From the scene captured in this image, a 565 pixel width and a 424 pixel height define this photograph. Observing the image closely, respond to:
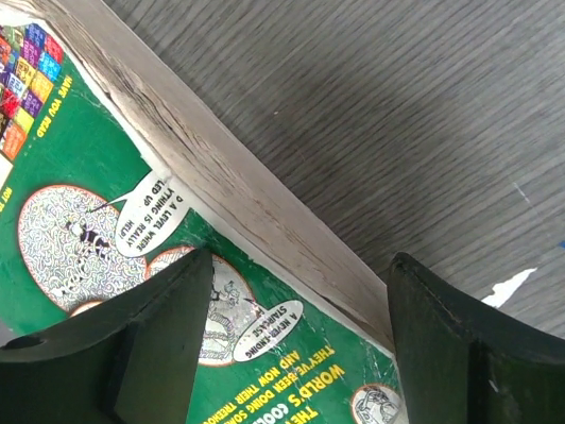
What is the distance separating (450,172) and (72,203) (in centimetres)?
12.3

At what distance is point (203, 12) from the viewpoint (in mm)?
150

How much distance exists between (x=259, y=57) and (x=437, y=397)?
11.1 cm

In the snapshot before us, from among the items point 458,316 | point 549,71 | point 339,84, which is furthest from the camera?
point 339,84

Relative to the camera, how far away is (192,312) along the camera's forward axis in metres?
0.13

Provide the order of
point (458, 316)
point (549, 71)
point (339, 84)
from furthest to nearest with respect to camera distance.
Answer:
1. point (339, 84)
2. point (549, 71)
3. point (458, 316)

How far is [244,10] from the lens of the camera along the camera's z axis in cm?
14.5

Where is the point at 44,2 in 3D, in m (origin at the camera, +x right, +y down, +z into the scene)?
(-0.070, -0.062, 0.137)

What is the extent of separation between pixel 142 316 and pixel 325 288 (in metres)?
0.06

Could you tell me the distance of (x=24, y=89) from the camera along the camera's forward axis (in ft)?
0.48

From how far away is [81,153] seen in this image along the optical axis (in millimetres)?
148

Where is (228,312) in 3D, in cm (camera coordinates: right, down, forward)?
(-1.7, 3.2, 14.9)

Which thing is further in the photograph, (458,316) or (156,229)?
(156,229)

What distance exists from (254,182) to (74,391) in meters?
0.09

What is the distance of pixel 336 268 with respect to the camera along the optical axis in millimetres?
141

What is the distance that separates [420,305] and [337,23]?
86 mm

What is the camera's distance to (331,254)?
0.15 metres

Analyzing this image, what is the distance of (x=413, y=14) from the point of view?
0.424 feet

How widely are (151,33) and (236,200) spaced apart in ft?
0.23

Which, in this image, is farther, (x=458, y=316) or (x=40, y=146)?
(x=40, y=146)

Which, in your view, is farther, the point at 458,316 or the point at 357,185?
the point at 357,185

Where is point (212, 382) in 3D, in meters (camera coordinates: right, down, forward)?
(-0.024, 0.059, 0.161)

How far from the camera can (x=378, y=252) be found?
0.15m
